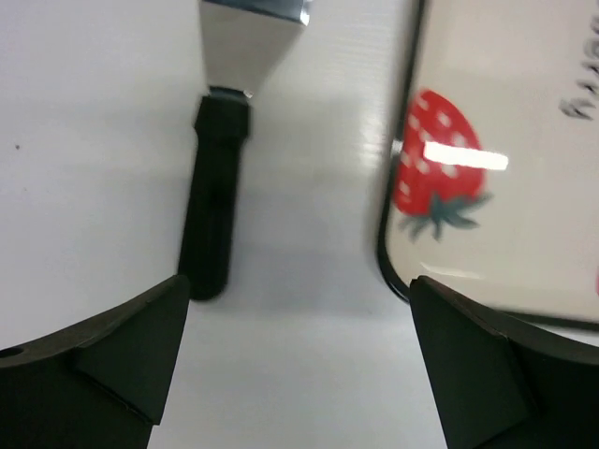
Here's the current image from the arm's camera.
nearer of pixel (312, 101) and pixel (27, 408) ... pixel (27, 408)
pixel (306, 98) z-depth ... 21 cm
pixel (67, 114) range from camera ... 22 cm
